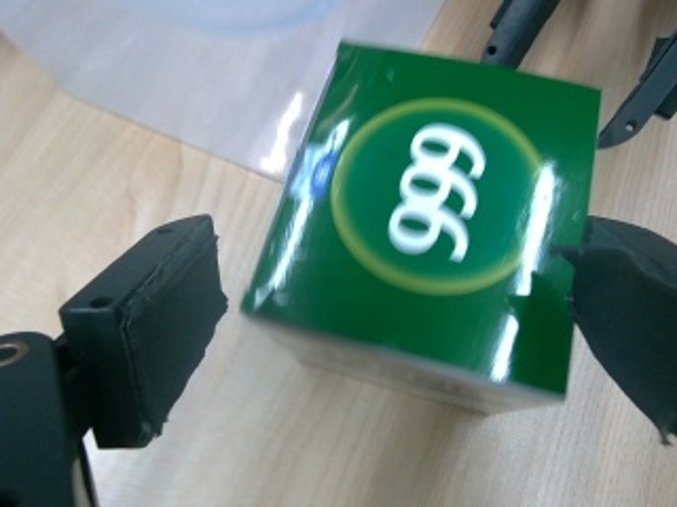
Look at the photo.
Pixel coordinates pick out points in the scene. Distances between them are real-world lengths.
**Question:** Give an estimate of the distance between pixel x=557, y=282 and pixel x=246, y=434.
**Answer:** 127 millimeters

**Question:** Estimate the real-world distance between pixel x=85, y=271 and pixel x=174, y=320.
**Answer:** 144 millimeters

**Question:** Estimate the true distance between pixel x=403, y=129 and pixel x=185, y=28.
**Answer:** 183 millimeters

